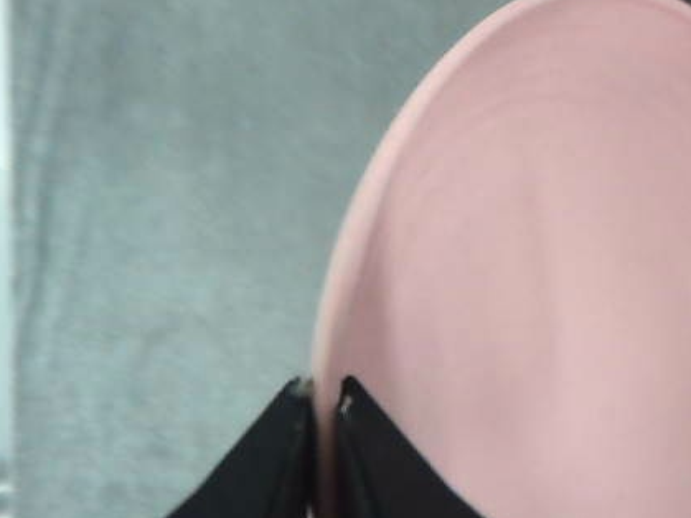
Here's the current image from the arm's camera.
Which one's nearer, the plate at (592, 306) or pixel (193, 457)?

plate at (592, 306)

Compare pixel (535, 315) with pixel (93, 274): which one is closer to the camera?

pixel (535, 315)

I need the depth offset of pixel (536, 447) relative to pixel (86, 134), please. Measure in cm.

-35.9

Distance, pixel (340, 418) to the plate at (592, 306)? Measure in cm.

12.4

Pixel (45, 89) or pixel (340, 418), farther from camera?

pixel (45, 89)

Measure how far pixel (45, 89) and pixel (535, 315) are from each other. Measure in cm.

50.6

